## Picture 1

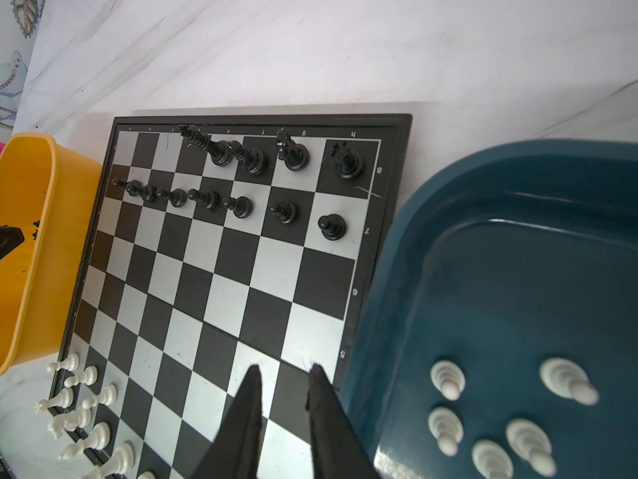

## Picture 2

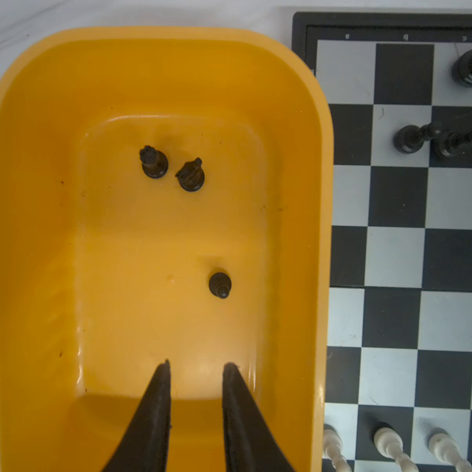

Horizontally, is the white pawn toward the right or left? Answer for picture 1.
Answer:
left
